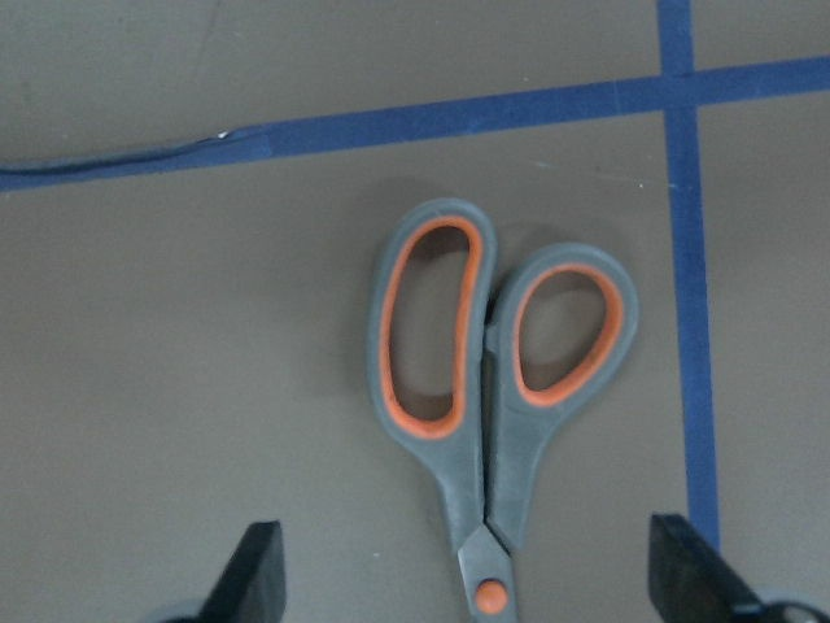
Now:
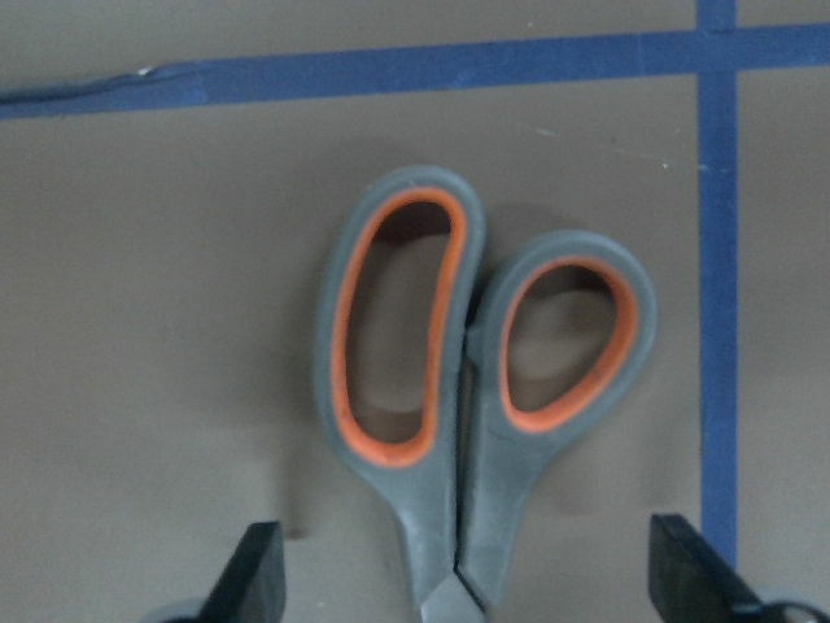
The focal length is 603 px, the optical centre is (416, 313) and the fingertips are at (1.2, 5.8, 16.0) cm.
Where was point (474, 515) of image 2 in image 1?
[497, 476]
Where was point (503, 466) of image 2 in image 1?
[520, 435]
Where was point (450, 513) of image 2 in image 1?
[478, 474]
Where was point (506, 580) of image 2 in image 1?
[527, 528]
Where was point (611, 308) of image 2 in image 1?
[602, 304]
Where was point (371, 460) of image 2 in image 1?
[413, 434]
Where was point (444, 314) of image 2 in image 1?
[467, 315]
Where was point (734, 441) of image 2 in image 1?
[710, 409]
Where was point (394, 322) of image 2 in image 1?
[428, 323]
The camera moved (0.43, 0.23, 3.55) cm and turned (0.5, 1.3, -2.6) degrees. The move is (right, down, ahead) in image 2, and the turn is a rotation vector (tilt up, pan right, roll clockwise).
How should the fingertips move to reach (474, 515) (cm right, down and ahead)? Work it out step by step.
In image 1: (497, 476)
Lens distortion: small
Without the rotation = (497, 476) rotated by (-0.5, -1.3, 2.6) degrees = (476, 484)
Parallax in y = 484 - 515 = -31 px
Pixels from centre = 484 - 313 = 171 px
Depth = (focal length * move down - pixels from centre * move ahead) / parallax = (603 * 0.23 - 171 * 3.55) / (-31) = (138.69 - 607.05) / (-31) = -468.36 / (-31) = 15.1 cm
Right of the camera = (x - centre x) * depth / focal length = (474 - 416) * 15.1 / 603 = 1.5 cm
Down from the camera = (y - centre y) * depth / focal length = (515 - 313) * 15.1 / 603 = 5.1 cm
Offset = (right, down, depth) - fingertips = (1.5, 5.1, 15.1) - (1.2, 5.8, 16.0) = (0.3, -0.7, -0.9) cm
Between the fingers? yes
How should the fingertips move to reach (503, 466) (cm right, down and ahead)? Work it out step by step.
In image 1: (520, 435)
Lens distortion: small
Without the rotation = (520, 435) rotated by (-0.5, -1.3, 2.6) degrees = (500, 444)
Parallax in y = 444 - 466 = -22 px
Pixels from centre = 444 - 313 = 131 px
Depth = (focal length * move down - pixels from centre * move ahead) / parallax = (603 * 0.23 - 131 * 3.55) / (-22) = (138.69 - 465.05) / (-22) = -326.36 / (-22) = 14.8 cm
Right of the camera = (x - centre x) * depth / focal length = (503 - 416) * 14.8 / 603 = 2.1 cm
Down from the camera = (y - centre y) * depth / focal length = (466 - 313) * 14.8 / 603 = 3.8 cm
Offset = (right, down, depth) - fingertips = (2.1, 3.8, 14.8) - (1.2, 5.8, 16.0) = (0.9, -2.0, -1.2) cm
Between the fingers? no
